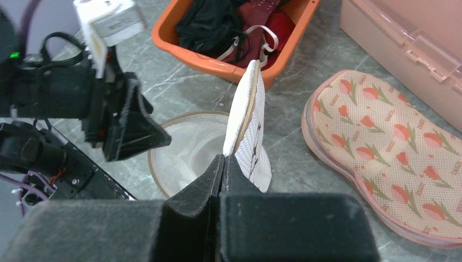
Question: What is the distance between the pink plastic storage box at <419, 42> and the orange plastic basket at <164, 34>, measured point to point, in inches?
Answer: 17.5 inches

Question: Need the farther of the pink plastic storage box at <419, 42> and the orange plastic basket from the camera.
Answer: the orange plastic basket

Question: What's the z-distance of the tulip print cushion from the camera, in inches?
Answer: 14.7 inches

